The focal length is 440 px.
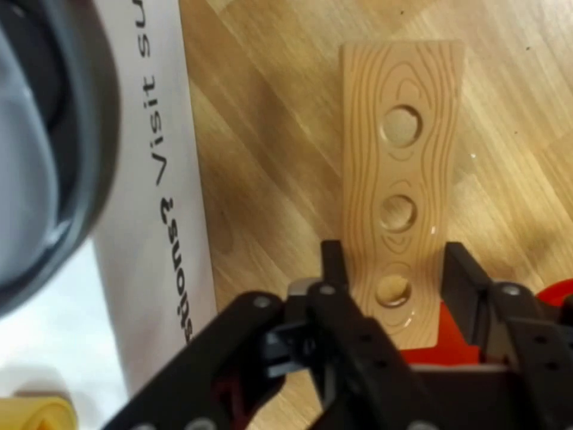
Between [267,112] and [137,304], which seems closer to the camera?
[137,304]

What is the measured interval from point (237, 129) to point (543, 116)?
13.9 cm

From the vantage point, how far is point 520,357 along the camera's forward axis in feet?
0.287

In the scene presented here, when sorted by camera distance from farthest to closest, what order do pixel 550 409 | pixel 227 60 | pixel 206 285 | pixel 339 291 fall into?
pixel 206 285, pixel 227 60, pixel 339 291, pixel 550 409

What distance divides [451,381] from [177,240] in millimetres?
121

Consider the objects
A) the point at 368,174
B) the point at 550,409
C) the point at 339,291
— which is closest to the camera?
the point at 550,409

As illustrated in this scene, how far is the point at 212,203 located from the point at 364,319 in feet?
0.440

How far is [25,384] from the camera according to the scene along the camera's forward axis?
0.126m

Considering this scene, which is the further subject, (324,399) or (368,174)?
(368,174)

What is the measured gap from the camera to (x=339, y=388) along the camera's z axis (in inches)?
3.81

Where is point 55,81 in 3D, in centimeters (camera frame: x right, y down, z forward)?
(-3.9, -2.2, 7.6)

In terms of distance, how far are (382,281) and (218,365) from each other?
86 millimetres

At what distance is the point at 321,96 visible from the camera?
197 millimetres

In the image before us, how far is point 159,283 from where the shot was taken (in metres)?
0.159

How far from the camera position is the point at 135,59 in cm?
14.0

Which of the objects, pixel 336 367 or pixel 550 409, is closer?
pixel 550 409

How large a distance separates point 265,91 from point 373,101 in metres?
0.074

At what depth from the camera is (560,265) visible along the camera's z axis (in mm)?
215

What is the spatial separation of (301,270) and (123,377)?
117 mm

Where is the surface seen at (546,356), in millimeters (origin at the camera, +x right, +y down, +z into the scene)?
(54, 29, 87)

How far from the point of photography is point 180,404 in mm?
85

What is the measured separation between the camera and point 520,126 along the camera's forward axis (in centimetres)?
19.1

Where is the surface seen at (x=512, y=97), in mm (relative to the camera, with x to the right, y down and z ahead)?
(100, -52, 187)
